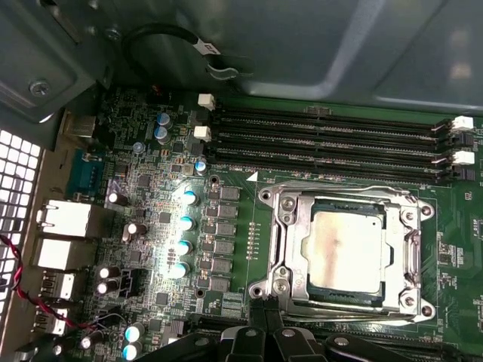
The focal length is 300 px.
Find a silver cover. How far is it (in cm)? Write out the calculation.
Position in the image: (411, 253)
Endpoints: (270, 251), (420, 254)
Apparent size = √((420 − 270)² + (254 − 251)²) = 150 px
Physical size ≈ 8.3 cm
Distance = focal length × physical size ÷ apparent size = 300 × 8.3 ÷ 150 = 16.6 cm
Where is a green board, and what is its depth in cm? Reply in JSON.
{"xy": [234, 226], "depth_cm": 17.3}
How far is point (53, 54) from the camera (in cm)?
11.8
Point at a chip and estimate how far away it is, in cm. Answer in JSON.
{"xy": [349, 250], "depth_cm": 16.5}
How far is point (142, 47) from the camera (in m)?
0.15
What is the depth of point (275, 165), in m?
0.18
